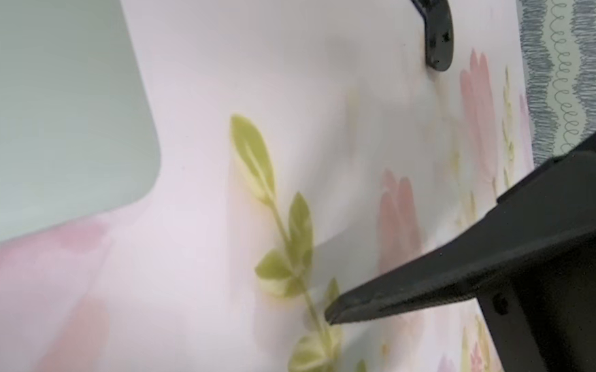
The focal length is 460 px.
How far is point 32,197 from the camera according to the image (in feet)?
0.23

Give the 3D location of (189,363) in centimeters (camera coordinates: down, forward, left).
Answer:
(4.0, 10.3, 2.6)

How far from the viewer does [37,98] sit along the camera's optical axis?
0.242 feet

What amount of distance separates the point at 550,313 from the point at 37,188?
158 millimetres

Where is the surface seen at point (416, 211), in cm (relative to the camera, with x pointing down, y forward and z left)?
(1.4, 24.3, -6.0)

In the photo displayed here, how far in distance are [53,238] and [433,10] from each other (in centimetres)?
26.1

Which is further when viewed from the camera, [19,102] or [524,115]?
[524,115]

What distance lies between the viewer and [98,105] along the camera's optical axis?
0.08 meters

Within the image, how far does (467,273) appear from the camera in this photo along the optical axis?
0.410ft

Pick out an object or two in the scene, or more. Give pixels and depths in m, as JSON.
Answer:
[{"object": "black battery cover", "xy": [431, 15], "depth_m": 0.285}]

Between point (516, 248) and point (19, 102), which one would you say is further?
point (516, 248)

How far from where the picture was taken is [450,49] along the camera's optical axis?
0.30 m

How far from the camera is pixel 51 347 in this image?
0.08 meters

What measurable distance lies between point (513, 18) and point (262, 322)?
55.1 cm

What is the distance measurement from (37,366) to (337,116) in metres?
0.13

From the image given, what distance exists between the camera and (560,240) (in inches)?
4.96

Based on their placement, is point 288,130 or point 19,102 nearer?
point 19,102

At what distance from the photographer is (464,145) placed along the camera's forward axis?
339 millimetres
